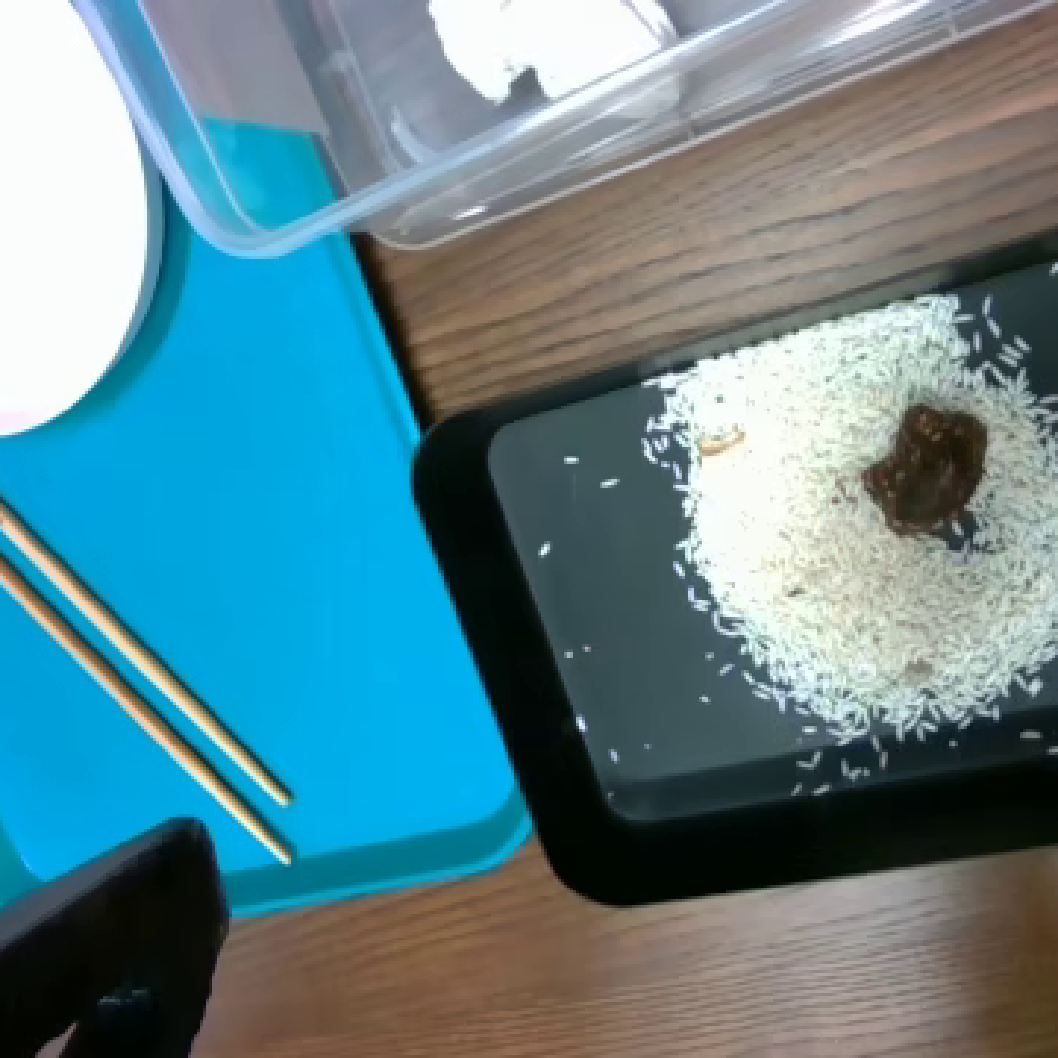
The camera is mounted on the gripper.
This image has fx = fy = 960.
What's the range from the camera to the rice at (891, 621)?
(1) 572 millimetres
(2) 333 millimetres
(2)
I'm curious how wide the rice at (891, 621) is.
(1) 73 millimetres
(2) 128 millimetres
(2)
